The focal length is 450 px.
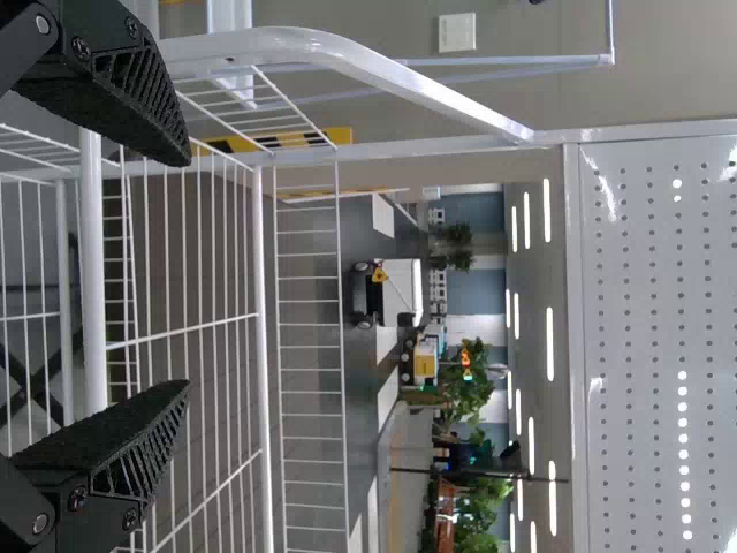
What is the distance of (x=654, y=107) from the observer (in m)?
1.353

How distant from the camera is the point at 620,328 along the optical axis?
460mm

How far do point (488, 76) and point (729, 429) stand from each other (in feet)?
3.780

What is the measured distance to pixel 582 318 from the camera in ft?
1.530

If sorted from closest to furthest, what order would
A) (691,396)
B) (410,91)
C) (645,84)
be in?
(410,91) → (691,396) → (645,84)

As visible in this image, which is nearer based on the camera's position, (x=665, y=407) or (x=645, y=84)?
(x=665, y=407)

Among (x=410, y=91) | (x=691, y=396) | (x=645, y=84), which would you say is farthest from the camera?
(x=645, y=84)

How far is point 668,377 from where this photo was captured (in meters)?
0.453

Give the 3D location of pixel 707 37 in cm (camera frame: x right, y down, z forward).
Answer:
(100.6, -69.5, 132.7)

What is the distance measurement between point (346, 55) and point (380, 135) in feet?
4.300

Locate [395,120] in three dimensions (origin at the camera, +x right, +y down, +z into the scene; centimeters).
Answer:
(9.4, -51.4, 153.0)

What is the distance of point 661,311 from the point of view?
453 millimetres

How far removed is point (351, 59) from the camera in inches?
11.09

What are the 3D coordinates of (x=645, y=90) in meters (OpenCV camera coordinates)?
(0.843, -0.552, 1.359)

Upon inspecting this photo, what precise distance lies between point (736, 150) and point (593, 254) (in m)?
0.167

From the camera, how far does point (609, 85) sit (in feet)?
4.523

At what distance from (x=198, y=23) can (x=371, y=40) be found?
0.672m

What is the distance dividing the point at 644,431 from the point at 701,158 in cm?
28.1

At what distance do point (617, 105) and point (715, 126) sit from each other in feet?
3.555

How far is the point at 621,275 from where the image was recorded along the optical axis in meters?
0.459

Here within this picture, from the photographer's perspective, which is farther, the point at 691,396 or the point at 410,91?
the point at 691,396

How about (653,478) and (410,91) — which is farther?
(653,478)

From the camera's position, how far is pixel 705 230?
45.0 centimetres
